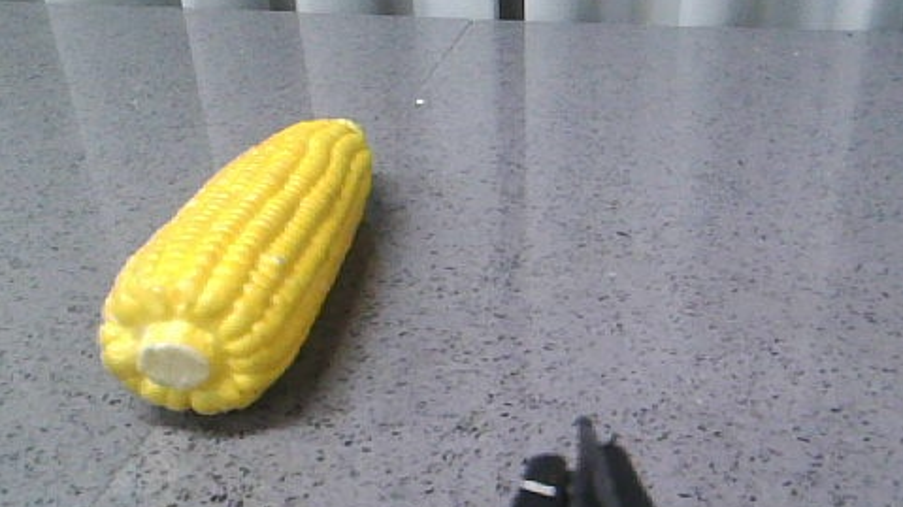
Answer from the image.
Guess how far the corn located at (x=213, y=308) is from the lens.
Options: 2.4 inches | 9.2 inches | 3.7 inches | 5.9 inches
9.2 inches
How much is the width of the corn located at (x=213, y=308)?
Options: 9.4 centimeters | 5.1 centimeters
5.1 centimeters
